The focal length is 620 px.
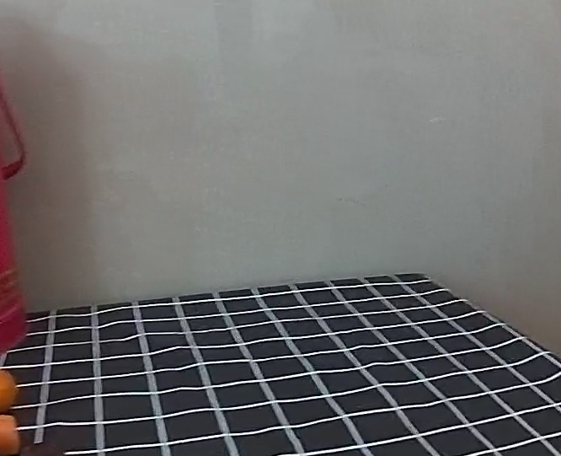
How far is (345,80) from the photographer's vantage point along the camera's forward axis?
0.753 meters

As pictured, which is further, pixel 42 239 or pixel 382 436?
pixel 42 239

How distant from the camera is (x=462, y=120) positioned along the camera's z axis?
81.2 cm

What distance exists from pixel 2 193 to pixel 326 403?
1.188 feet

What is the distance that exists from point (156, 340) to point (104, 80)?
29.3cm

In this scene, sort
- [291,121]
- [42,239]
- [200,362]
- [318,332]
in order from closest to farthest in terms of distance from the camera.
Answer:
1. [200,362]
2. [318,332]
3. [42,239]
4. [291,121]

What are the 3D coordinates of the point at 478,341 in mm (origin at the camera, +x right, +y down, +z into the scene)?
(204, 106, 610)

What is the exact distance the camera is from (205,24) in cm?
68.9

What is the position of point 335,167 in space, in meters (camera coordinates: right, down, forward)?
(0.069, -0.075, 0.769)

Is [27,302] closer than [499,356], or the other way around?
[499,356]

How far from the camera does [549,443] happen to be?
42.7 centimetres

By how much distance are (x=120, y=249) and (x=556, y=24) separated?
70.0cm

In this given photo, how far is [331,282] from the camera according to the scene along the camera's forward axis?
2.562 feet

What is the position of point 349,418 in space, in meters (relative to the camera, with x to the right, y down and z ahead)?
(0.056, 0.142, 0.465)

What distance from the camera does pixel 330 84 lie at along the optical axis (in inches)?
29.40

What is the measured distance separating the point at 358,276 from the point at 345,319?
0.141m

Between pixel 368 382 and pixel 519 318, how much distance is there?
1.568 feet

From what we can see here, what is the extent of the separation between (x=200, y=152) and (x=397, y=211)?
0.265 m

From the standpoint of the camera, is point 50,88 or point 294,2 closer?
point 50,88

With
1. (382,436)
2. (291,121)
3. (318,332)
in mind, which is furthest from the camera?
(291,121)

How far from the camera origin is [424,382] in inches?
20.67

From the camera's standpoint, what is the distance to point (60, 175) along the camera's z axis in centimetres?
66.9

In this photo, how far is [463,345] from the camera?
1.966 ft
